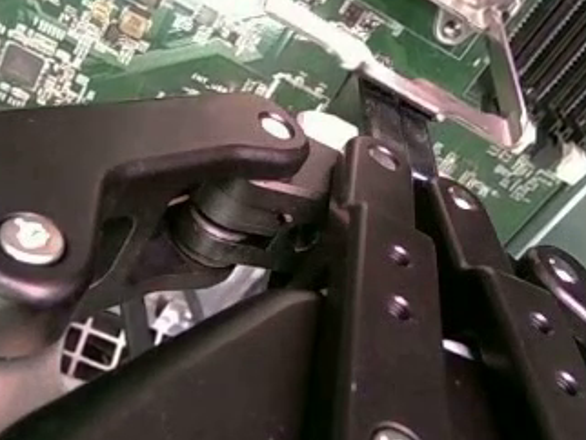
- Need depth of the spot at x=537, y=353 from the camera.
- Approx. 87 mm.
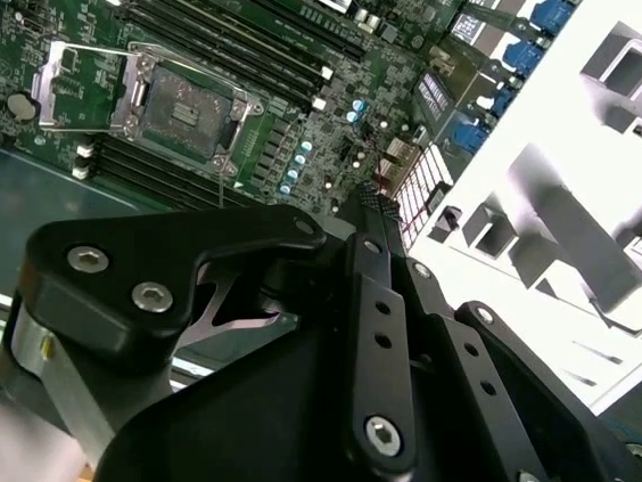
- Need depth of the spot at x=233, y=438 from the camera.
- Approx. 61 mm.
